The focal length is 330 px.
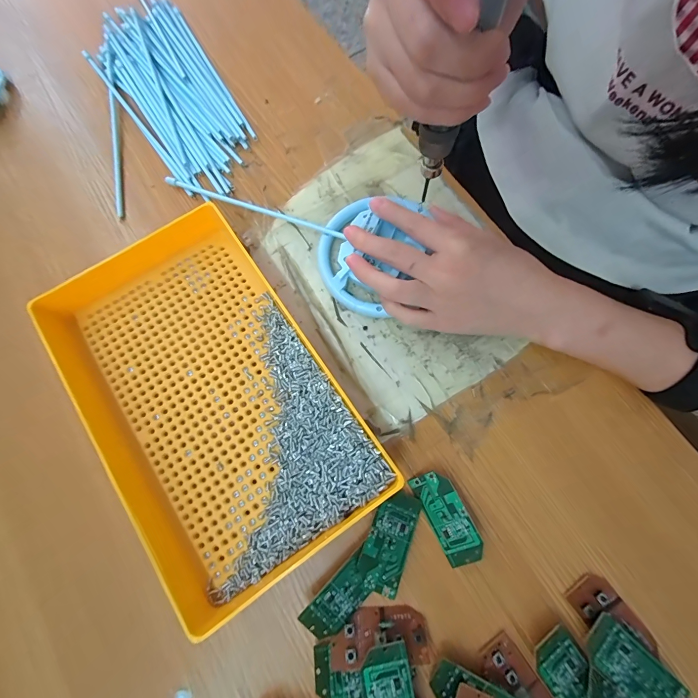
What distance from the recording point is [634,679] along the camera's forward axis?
0.20 meters

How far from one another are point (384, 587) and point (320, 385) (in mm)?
135

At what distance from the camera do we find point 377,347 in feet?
0.86

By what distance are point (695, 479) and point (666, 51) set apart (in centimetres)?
27.5

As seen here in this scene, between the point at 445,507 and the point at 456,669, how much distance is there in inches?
3.57

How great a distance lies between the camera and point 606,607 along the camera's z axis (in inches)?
8.38

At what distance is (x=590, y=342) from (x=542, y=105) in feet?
0.66

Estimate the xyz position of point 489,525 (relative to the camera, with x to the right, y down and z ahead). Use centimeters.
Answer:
(9.9, 12.4, 23.6)

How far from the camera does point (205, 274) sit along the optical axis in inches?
10.55

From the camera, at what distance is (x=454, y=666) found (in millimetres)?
205

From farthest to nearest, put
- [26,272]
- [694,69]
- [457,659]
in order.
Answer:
[26,272], [457,659], [694,69]

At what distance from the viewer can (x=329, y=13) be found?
1413mm

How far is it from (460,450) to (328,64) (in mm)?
388

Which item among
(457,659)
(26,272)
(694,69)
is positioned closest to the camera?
(694,69)

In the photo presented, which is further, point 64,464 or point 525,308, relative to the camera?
point 64,464

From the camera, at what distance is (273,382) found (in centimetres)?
24.3

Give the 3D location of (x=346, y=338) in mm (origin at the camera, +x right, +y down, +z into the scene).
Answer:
(-2, -8, 265)

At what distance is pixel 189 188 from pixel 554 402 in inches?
13.70

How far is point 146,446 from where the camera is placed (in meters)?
0.24

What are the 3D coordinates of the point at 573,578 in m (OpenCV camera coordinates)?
(0.151, 0.154, 0.225)

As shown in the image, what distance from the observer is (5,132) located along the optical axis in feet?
1.06

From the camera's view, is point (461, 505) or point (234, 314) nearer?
point (461, 505)

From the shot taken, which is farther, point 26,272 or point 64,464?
point 26,272
